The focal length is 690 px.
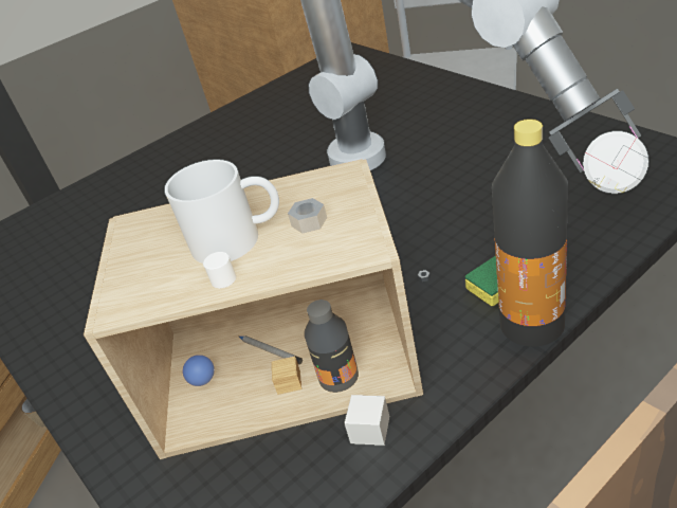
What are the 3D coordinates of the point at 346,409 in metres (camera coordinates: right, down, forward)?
(0.010, 0.199, 0.886)

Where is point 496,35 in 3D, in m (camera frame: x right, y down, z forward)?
(0.221, -0.305, 0.953)

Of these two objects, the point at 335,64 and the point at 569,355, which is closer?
the point at 335,64

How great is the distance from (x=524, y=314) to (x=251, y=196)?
15.19 inches

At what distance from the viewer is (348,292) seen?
3.464ft

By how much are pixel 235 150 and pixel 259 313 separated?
54.1 centimetres

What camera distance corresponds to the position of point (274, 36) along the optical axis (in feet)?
7.55

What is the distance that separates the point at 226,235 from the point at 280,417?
26.4 centimetres

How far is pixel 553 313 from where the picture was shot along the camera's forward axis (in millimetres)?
881

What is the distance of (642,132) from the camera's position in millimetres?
1251

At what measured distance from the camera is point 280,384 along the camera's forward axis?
0.91m

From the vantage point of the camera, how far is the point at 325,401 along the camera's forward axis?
0.90m

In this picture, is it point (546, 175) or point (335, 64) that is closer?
point (546, 175)

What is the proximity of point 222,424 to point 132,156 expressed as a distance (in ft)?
2.77

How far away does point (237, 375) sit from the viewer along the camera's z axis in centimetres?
96.9

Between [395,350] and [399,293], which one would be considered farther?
[395,350]

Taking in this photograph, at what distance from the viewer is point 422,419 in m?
0.86

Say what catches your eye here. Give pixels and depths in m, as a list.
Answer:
- nut (307,215): 0.809 m
- cylinder (219,270): 0.752 m
- jar (616,162): 0.883 m
- cube (286,375): 0.906 m
